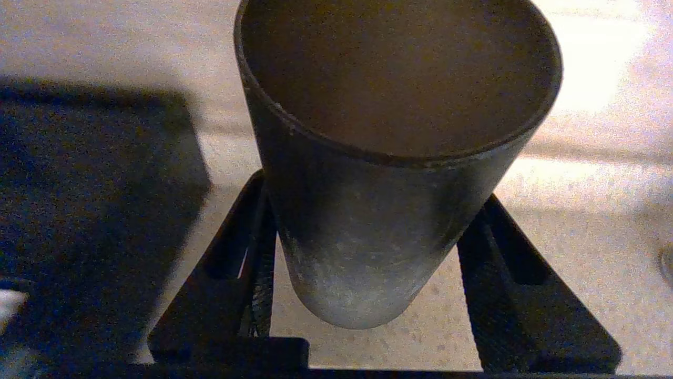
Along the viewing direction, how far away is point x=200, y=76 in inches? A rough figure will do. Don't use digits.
Eight inches.
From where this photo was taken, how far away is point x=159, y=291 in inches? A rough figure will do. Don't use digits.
Six inches.
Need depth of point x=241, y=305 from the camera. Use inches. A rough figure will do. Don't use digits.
Three inches.
